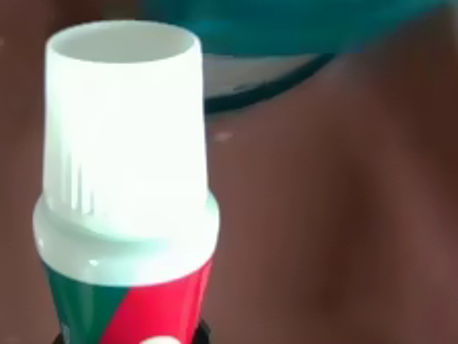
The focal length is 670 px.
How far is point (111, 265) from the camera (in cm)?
6.8
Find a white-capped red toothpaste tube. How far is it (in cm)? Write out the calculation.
Position in the image: (127, 220)
Edges: (41, 258), (209, 258)
Apparent size = 209 - 41 = 168 px
True size: about 1.8 cm
Depth = focal length * true size / apparent size = 670 * 1.8 / 168 = 7.2 cm
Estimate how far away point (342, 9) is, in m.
0.11
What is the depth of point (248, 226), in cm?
23.0
